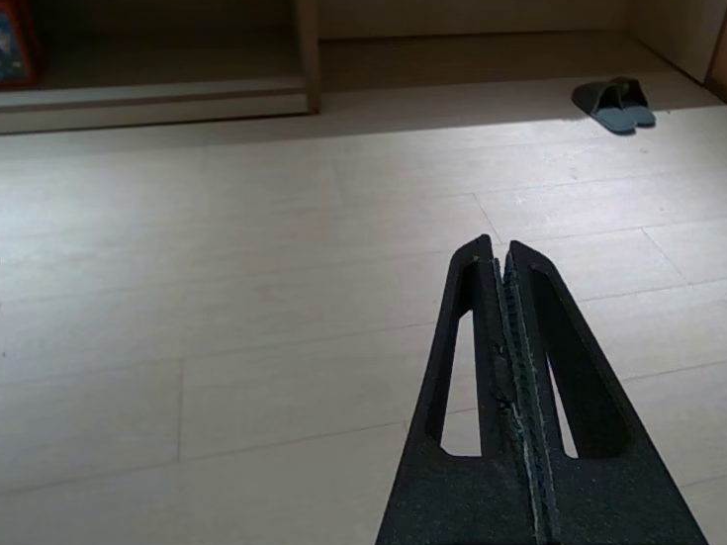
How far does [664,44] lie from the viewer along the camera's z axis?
2001 mm

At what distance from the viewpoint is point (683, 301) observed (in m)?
1.09

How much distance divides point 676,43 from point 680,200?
0.87 m

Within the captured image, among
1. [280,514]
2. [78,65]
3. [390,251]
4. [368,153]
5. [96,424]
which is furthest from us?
[78,65]

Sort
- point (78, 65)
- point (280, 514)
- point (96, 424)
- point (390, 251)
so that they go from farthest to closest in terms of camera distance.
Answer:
point (78, 65) > point (390, 251) > point (96, 424) > point (280, 514)

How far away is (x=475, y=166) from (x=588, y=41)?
3.231 ft

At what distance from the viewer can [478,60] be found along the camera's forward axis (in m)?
2.01

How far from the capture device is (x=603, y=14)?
219.2 centimetres

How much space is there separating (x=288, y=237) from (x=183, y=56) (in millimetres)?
817

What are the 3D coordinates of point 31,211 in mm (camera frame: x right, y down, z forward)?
(-656, -122, 1381)

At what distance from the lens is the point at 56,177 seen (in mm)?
1477

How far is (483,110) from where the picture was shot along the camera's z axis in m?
1.73

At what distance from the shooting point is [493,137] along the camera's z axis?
1.61 metres

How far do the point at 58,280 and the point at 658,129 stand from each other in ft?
4.75

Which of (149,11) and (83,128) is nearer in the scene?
(83,128)

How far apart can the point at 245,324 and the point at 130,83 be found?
894 millimetres

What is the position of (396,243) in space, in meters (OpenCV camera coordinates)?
(0.070, -0.057, 1.266)

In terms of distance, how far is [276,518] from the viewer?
2.682 feet

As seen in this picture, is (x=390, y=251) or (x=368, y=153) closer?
(x=390, y=251)

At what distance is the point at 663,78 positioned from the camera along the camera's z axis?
1893 mm

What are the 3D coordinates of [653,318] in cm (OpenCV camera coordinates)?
(50.8, 8.1, 105.8)

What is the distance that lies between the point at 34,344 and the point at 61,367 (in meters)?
0.08

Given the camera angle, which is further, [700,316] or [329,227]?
[329,227]
